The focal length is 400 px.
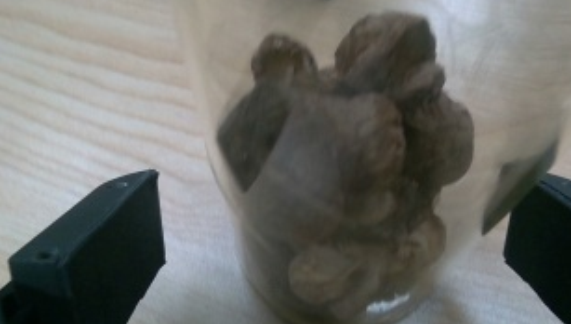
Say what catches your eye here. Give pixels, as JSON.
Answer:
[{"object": "glass jar", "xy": [354, 170]}]

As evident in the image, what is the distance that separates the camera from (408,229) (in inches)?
3.56

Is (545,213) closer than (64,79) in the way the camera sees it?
Yes

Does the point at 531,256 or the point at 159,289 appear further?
the point at 159,289

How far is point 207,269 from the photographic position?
11.8 cm

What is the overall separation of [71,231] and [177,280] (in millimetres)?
53

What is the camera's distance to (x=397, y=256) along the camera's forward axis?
3.71 inches

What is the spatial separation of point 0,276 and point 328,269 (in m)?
0.096

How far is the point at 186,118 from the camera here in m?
0.151

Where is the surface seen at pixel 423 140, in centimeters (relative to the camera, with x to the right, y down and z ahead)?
(2.6, -0.4, 7.6)

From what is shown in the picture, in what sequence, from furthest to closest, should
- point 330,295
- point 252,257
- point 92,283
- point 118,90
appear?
point 118,90 > point 252,257 > point 330,295 > point 92,283

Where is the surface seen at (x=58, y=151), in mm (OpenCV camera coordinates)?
(-79, -4, 142)

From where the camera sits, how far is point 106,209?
74mm

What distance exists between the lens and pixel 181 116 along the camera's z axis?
151 mm

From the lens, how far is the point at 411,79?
0.227 feet

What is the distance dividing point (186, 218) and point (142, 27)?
101mm

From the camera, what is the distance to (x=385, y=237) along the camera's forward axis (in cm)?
9.1

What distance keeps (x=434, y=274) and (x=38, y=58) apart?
173mm
